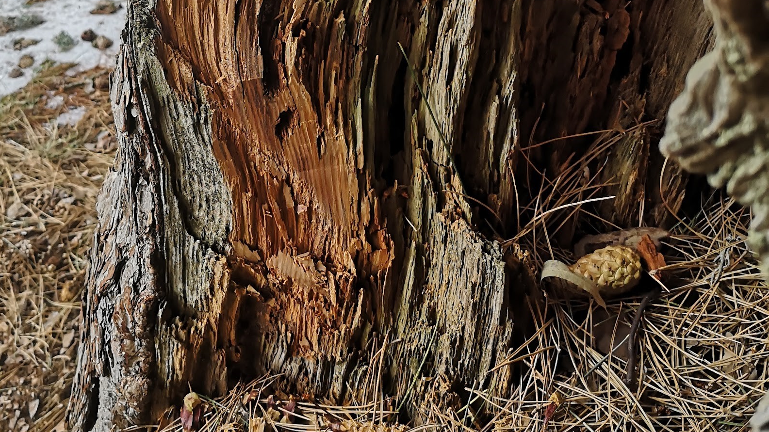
Measure longest side of the fallen pine cone at pixel (596, 274).
1. 6.3 cm 2. 10.2 cm 3. 27.0 cm 4. 16.6 cm
=> 1.
the fallen pine cone at pixel (596, 274), width
1. 6.2 cm 2. 11.3 cm 3. 3.4 cm 4. 1.9 cm
=> 3.
distance camera the fallen pine cone at pixel (596, 274)
1. 69.3 cm 2. 126.1 cm 3. 38.1 cm 4. 229.5 cm
=> 1.
